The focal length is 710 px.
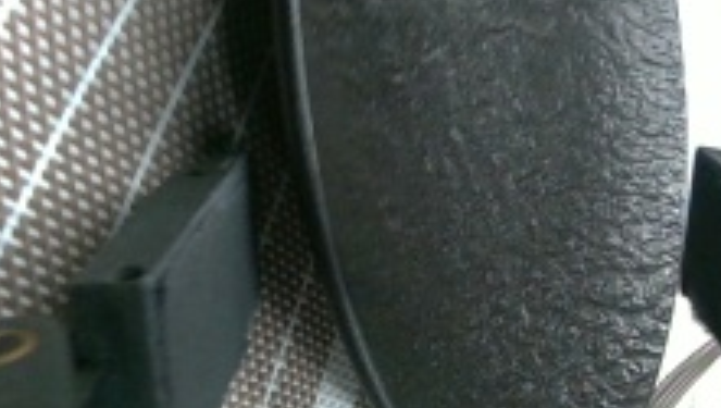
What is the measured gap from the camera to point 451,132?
0.504 feet

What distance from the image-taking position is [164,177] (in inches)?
3.90

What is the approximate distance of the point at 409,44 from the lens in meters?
0.142

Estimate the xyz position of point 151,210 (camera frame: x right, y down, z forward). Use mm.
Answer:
(-22, 1, 77)

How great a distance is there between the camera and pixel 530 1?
7.18 inches

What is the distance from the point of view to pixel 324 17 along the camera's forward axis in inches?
4.71

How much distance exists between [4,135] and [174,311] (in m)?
0.035

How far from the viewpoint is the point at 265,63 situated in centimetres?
11.8

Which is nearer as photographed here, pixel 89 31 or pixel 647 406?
pixel 89 31

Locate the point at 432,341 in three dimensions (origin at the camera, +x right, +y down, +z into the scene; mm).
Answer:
(15, 27, 142)

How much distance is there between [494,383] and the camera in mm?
158

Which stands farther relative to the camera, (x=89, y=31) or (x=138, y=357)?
(x=89, y=31)

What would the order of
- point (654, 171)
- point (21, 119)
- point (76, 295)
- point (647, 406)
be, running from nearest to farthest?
point (76, 295) < point (21, 119) < point (647, 406) < point (654, 171)

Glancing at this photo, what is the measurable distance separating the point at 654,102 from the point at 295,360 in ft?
0.556

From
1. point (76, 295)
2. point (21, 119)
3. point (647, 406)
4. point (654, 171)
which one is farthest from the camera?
point (654, 171)

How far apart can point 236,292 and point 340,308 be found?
0.81 inches

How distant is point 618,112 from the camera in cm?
22.0

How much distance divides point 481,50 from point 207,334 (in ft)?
0.359

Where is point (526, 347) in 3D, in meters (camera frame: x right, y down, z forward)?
(0.040, 0.034, 0.170)

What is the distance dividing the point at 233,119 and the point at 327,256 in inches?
1.20

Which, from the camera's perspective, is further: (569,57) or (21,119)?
(569,57)

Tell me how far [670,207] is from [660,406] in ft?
0.334

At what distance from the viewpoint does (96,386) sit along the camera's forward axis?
0.066m
